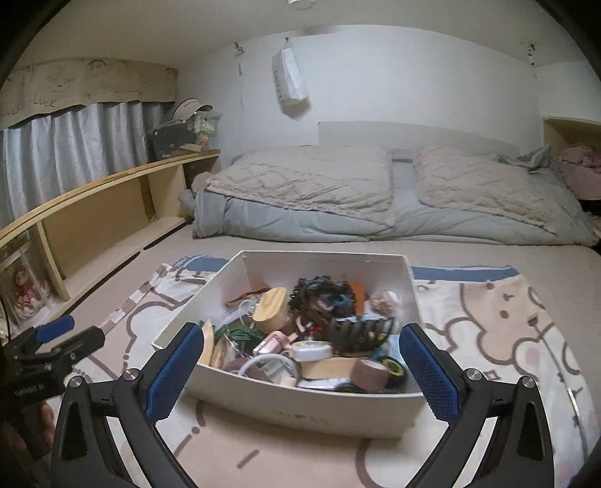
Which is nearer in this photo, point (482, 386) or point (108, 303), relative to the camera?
point (482, 386)

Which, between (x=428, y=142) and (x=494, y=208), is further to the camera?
(x=428, y=142)

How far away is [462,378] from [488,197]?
2.840 feet

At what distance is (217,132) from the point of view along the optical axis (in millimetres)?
1092

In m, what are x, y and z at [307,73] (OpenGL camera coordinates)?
(0.022, 0.898, -0.865)

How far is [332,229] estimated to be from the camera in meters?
0.730

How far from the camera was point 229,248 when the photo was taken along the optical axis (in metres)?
0.722

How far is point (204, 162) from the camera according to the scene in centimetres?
116.1

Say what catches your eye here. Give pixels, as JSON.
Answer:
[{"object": "cartoon cloth", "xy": [506, 319]}]

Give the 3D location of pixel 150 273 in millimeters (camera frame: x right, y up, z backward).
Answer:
(-445, -45, -572)

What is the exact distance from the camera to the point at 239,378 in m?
0.184

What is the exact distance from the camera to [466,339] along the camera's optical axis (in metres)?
0.303

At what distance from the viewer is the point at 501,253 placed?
541mm

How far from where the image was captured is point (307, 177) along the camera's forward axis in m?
0.797

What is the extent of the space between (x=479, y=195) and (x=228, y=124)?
4.048 feet

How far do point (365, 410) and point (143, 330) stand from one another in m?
0.423

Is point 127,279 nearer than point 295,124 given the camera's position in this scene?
Yes

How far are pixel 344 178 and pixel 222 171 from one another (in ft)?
1.569
